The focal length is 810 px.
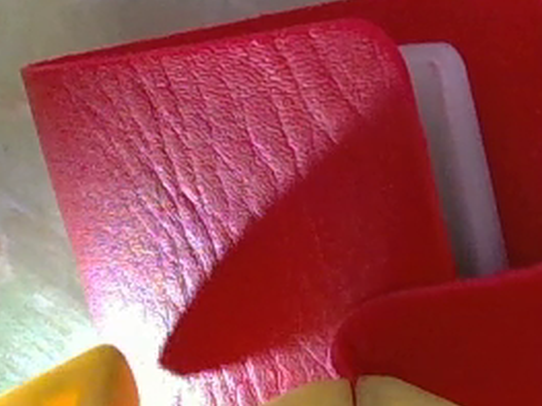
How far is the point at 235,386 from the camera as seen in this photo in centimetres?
11.5

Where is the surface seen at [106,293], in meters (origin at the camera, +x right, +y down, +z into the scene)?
(-0.025, 0.014, 0.129)

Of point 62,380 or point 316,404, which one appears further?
point 62,380

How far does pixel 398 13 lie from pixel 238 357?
0.169 ft

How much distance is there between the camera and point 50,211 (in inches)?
6.18

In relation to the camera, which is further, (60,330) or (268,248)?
(60,330)

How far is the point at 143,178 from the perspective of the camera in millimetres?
113

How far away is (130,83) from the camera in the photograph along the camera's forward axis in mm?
108

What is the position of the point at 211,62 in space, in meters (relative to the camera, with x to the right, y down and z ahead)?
(-0.007, -0.017, 0.097)

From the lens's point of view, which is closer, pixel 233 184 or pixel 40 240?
pixel 233 184

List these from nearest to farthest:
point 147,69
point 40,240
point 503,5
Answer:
point 503,5, point 147,69, point 40,240

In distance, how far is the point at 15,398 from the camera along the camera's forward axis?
0.352 feet

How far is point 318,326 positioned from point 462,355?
0.064ft

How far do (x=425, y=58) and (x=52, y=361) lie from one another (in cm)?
11.9

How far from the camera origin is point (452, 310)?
87 millimetres

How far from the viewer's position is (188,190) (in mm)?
107

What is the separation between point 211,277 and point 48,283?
2.62 inches

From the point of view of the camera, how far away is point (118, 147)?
11.4 centimetres

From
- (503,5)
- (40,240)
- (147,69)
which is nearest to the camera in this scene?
(503,5)

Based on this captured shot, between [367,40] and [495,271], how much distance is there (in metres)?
0.030

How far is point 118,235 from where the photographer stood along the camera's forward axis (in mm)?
121

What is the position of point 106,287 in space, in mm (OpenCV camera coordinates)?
(-25, 13, 128)
